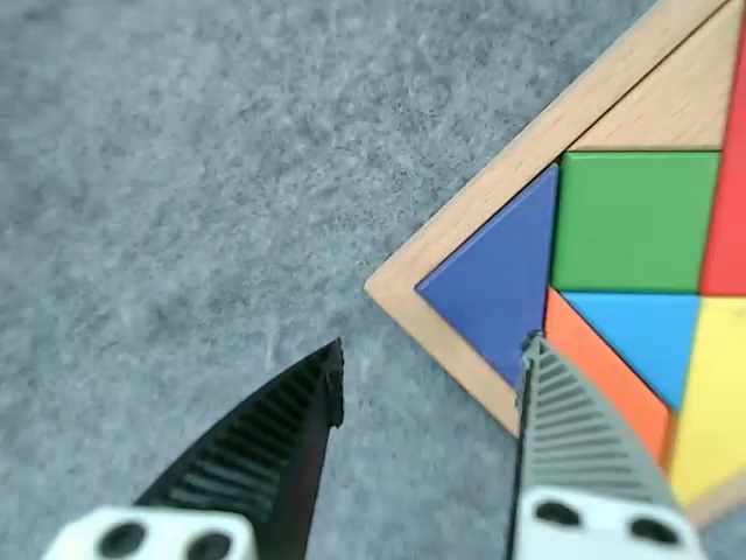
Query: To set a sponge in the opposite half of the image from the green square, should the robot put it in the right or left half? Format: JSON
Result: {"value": "left"}
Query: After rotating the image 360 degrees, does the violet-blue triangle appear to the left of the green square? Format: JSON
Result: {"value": "yes"}
